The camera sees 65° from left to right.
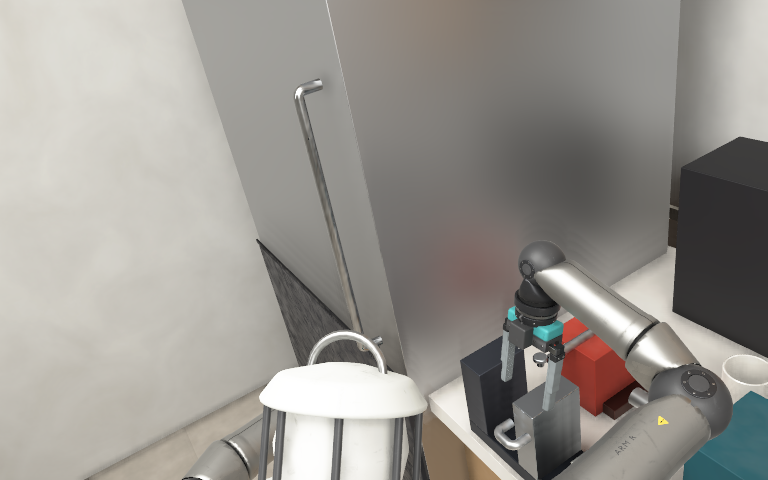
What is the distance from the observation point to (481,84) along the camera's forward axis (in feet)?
3.751

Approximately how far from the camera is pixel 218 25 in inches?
57.97

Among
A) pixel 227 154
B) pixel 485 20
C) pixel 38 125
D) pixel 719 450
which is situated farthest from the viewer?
pixel 227 154

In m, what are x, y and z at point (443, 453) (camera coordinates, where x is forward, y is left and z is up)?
(1.463, -0.143, -0.515)

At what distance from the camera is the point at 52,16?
1.950 metres

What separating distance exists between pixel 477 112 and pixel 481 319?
1.553 feet

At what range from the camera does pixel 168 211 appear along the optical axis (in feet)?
7.737

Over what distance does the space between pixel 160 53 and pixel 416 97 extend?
142.8 centimetres

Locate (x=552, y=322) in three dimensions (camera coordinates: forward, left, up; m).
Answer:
(0.911, -0.253, -0.124)

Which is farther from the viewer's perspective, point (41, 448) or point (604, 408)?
point (41, 448)

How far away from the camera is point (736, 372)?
1.194 metres

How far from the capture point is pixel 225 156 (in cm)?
240.0

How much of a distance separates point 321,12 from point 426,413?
886mm

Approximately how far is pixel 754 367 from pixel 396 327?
27.48 inches

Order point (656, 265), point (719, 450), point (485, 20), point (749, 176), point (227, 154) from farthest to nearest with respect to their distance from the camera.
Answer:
point (227, 154) > point (656, 265) > point (749, 176) > point (485, 20) > point (719, 450)

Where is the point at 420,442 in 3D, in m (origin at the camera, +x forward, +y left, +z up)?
(0.488, -0.029, -0.163)

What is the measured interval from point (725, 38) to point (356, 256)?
113.4cm

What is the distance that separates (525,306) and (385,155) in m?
0.375

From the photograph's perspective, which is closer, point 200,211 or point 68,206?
point 68,206

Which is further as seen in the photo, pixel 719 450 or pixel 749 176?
pixel 749 176

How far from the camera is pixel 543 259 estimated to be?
865mm

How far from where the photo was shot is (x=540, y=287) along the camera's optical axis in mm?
889

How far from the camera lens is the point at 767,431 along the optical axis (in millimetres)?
952
